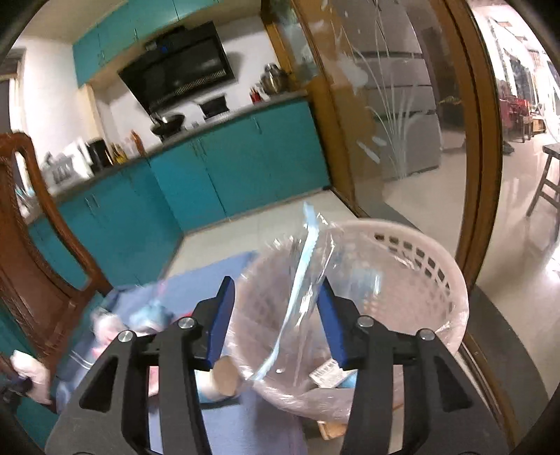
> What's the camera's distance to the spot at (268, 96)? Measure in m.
1.667 metres
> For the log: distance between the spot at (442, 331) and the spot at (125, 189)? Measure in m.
1.458 metres
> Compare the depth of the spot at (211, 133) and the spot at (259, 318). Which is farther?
the spot at (211, 133)
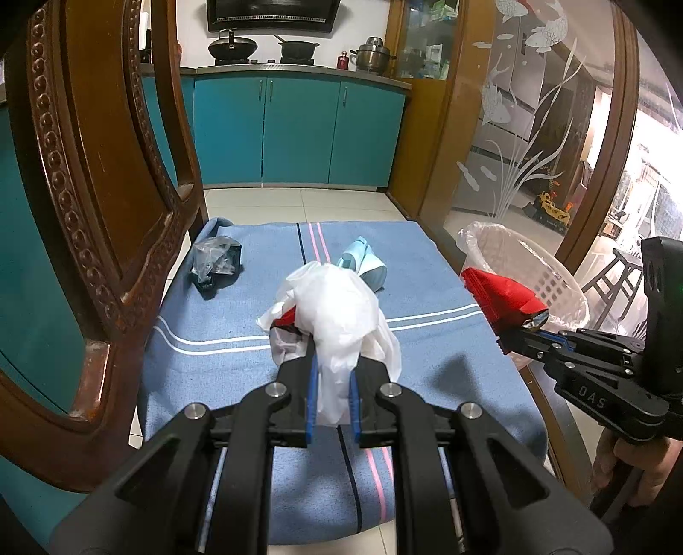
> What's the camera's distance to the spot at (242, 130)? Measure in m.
1.283 metres
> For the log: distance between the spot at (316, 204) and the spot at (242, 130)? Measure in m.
0.630 metres
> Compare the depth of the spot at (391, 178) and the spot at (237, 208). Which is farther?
the spot at (391, 178)
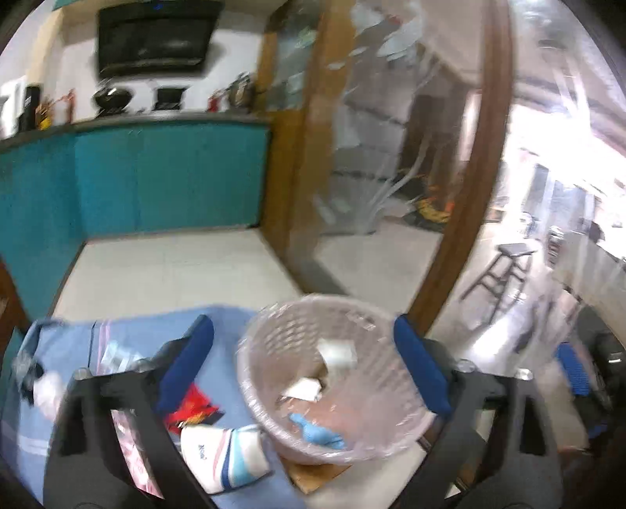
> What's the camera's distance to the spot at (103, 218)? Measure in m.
1.112 metres
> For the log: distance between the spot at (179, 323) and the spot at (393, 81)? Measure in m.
0.828 metres
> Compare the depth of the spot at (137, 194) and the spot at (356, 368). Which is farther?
the spot at (137, 194)
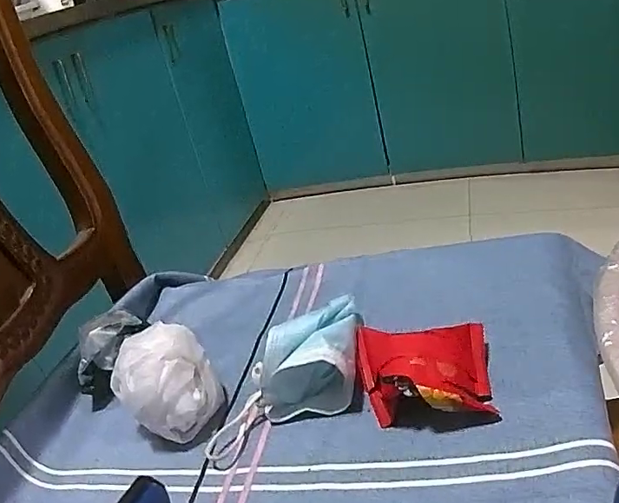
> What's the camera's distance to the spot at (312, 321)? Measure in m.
0.325 metres
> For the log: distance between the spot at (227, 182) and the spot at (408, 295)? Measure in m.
1.219 metres
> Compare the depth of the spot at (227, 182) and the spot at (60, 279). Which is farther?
the spot at (227, 182)
